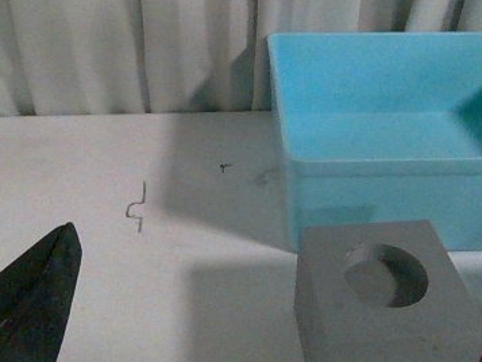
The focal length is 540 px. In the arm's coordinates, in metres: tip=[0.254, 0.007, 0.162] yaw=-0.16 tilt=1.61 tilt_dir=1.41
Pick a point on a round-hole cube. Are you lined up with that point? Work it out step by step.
Round-hole cube: pixel (382, 338)
Where the gripper would land, going straight down: below the picture
Offset right in the picture ~ 0.072 m
Offset up in the picture ~ 0.117 m
Picture right, in the arm's axes = (cos(yaw), sin(yaw)) = (cos(-0.16), sin(-0.16)) = (0.987, -0.159)
Picture up, in the arm's axes = (-sin(yaw), cos(yaw)) = (0.159, 0.987)
Move = offset right * picture right + offset up * picture up = 0.072 * (0.987, -0.159) + 0.117 * (0.159, 0.987) = (0.090, 0.104) m
Goal = tip + move = (0.254, 0.007) + (0.090, 0.104) = (0.344, 0.111) m
Length of the move = sqrt(0.090**2 + 0.104**2) = 0.138 m
Lined up (within 0.02 m)? 0.138 >= 0.02, so no
